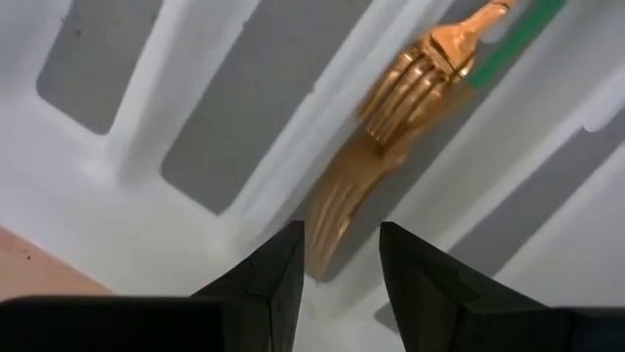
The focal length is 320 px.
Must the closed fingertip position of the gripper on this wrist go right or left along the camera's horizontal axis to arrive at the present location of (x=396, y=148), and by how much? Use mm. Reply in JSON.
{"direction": "right", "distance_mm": 22}

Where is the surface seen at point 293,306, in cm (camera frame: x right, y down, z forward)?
(-0.5, 3.2, 7.9)

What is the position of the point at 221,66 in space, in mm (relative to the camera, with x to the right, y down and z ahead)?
(-38, -45, 128)

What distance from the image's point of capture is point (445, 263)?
7.4 cm

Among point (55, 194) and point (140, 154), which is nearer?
point (55, 194)

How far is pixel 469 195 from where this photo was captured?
0.135 meters

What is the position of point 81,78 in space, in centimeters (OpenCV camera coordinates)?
(-9.7, -4.1, 13.1)

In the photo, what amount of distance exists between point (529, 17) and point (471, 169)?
6.1 centimetres

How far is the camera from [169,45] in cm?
12.5

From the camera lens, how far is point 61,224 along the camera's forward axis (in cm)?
10.2

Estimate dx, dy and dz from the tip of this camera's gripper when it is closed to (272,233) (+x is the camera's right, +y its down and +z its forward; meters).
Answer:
(-0.029, 0.006, 0.032)

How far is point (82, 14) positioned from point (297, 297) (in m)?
0.137

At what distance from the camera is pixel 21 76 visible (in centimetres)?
12.5

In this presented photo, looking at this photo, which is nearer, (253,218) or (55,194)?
(55,194)

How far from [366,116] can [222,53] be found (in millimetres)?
63

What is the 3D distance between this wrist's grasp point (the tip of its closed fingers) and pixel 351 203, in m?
0.025

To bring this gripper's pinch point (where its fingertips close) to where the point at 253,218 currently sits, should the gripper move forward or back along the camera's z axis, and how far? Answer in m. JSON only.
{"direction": "forward", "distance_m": 0.029}

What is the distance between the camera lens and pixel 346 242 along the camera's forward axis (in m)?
0.143

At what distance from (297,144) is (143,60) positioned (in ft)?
0.235

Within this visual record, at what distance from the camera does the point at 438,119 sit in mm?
124

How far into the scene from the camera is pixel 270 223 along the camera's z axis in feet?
0.455

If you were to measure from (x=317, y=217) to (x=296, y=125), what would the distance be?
0.041 metres

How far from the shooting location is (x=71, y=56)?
12.9cm

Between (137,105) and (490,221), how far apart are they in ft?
0.524
